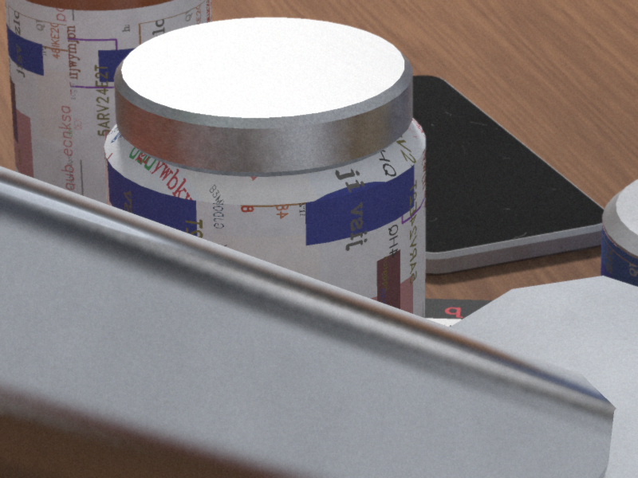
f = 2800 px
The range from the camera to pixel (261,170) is 652 millimeters.
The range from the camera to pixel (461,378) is 507 millimeters.
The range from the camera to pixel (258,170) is 652 millimeters.
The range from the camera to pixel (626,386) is 536 millimeters.
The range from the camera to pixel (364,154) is 660 millimeters.
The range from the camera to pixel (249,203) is 653 millimeters.
